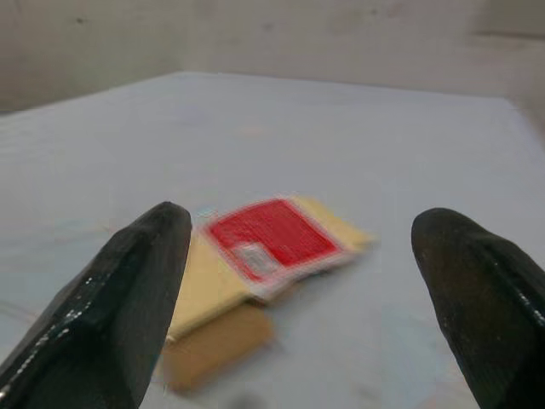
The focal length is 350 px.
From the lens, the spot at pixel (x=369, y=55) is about 83 cm away.
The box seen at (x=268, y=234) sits 26 cm from the camera.
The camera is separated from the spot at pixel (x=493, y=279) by 7 cm.
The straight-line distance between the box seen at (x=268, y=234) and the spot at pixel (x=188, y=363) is 11 cm.
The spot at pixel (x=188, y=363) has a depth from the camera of 17 cm.
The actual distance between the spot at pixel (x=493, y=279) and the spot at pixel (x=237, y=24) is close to 92 cm.
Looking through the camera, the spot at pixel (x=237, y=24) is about 86 cm away.
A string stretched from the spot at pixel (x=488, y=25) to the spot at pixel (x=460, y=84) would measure 14 cm.
